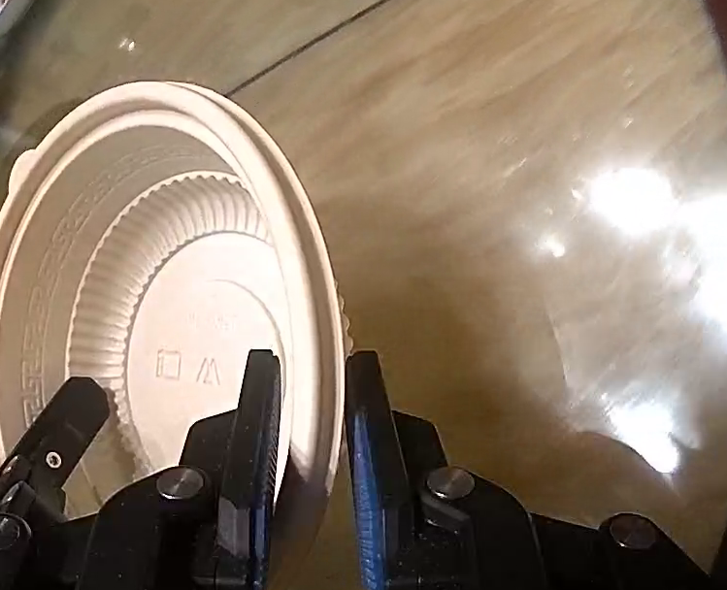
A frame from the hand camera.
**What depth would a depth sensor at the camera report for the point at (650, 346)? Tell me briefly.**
Somewhere near 6.2 inches.

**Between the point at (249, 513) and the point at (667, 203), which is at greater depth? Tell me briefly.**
Looks like the point at (667, 203).

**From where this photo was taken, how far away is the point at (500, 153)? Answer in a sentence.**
The camera is 7.7 inches from the point at (500, 153).

